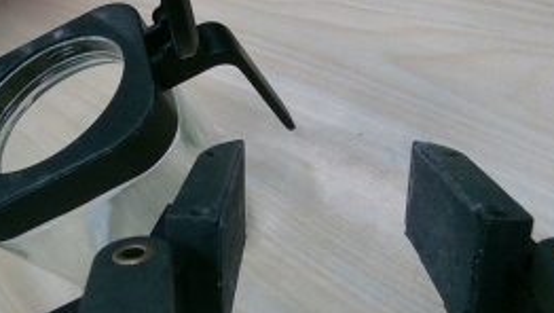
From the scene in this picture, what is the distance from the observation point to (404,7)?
0.238 m

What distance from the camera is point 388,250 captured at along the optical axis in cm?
16.9

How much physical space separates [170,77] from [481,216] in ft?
0.342

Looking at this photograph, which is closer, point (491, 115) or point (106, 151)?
point (106, 151)

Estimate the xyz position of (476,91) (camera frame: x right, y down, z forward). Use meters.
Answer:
(0.087, -0.028, 0.196)

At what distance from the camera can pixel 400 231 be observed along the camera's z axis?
172mm

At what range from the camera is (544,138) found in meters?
0.174

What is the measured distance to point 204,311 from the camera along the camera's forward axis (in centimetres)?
7.6

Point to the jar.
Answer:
[43,149]

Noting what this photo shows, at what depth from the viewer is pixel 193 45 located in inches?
4.44

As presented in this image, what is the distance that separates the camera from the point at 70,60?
0.172 m

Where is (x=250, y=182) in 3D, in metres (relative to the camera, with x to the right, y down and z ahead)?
(-0.012, 0.012, 0.206)

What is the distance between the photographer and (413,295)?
0.158m

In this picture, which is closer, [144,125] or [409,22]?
[144,125]

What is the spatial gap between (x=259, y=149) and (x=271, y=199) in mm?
29

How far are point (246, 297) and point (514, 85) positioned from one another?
0.141 m

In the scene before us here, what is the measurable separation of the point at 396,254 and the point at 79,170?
111mm

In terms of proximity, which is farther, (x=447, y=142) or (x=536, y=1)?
(x=536, y=1)
